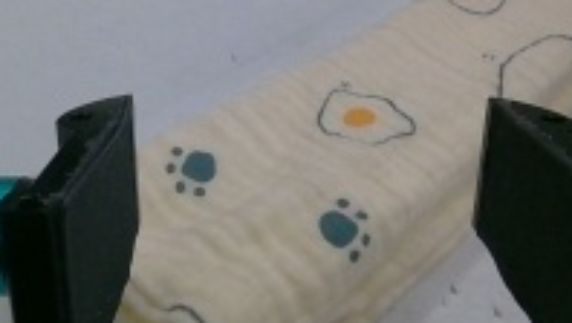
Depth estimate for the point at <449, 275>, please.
About 20.2 cm.

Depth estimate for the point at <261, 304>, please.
About 14.7 cm.

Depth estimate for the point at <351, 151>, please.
About 18.7 cm.

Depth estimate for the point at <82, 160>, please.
About 7.8 cm.

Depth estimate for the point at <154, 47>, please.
About 23.1 cm.

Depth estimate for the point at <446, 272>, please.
About 20.2 cm.

